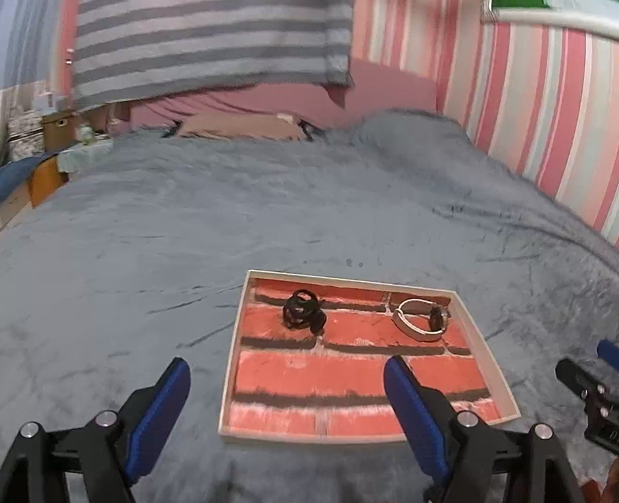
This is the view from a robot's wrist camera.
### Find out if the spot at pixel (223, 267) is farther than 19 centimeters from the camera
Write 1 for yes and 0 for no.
1

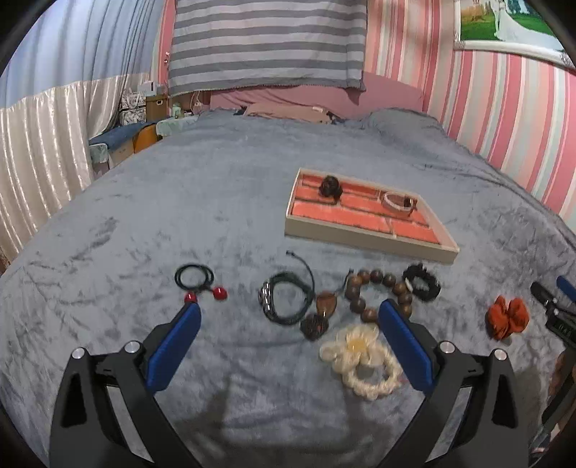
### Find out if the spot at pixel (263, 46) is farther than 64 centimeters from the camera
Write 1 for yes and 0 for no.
1

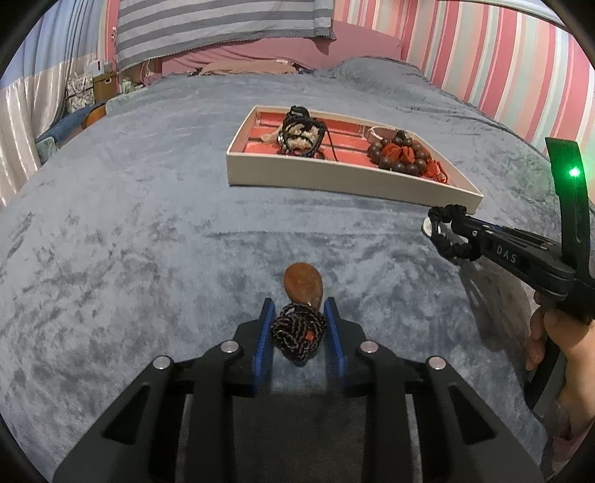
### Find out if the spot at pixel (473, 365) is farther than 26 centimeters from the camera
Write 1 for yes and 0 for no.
0

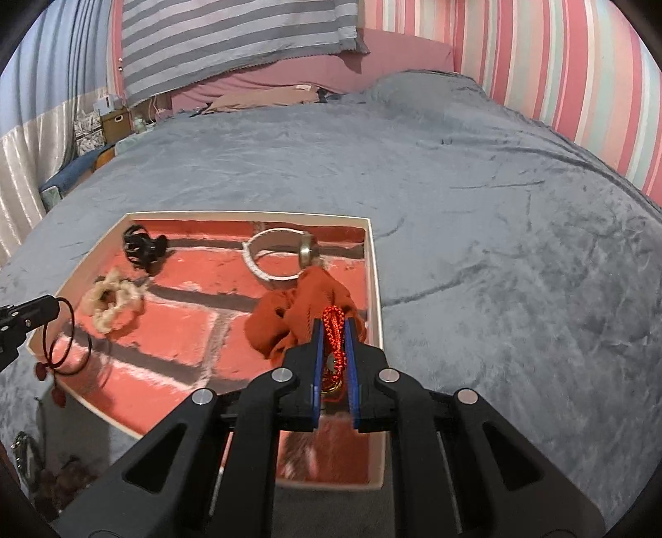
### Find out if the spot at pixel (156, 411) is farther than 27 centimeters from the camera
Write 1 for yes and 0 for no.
0

